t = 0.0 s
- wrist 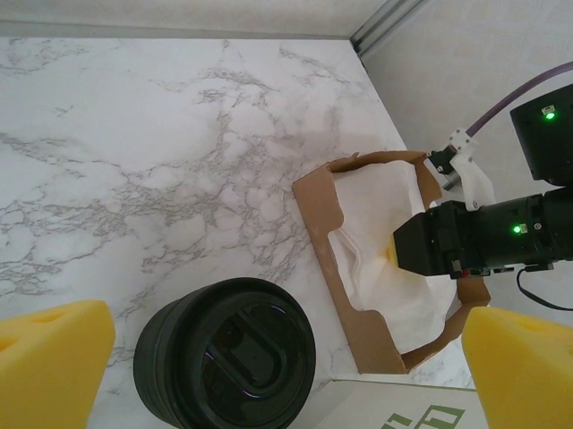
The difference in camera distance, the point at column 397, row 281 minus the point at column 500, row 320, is 289 mm.
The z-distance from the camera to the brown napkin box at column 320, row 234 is 351 mm.
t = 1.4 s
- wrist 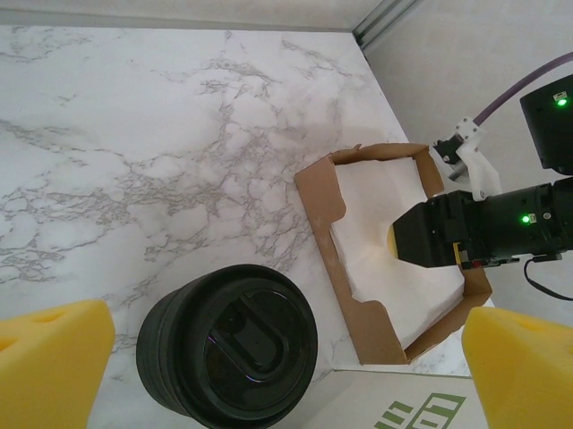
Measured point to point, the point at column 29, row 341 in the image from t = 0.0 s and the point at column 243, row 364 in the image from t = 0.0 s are 124 mm apart.
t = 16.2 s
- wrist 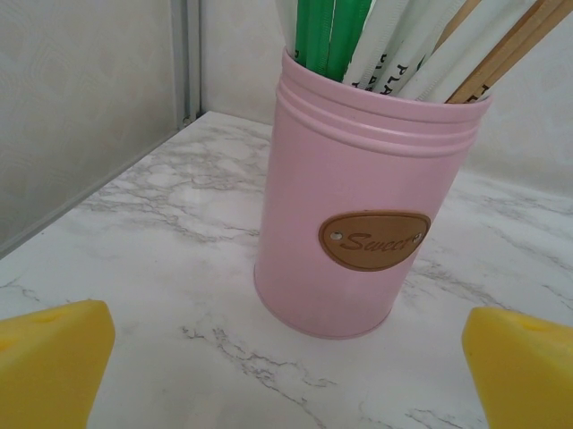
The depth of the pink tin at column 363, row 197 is 160 mm.
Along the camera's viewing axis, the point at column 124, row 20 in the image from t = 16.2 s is 353 mm out.
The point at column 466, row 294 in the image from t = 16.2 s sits 272 mm from the camera.
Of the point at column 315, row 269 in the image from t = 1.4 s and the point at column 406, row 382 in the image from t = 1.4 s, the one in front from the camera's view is the point at column 406, row 382 in the image from t = 1.4 s.
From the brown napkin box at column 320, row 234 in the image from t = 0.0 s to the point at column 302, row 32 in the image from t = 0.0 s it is 323 mm.
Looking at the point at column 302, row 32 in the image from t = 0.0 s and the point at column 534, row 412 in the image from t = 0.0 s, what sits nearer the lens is the point at column 534, row 412 in the image from t = 0.0 s.
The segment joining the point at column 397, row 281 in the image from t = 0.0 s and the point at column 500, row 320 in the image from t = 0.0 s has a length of 301 mm.
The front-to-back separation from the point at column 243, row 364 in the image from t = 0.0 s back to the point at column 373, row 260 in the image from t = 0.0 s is 187 mm.
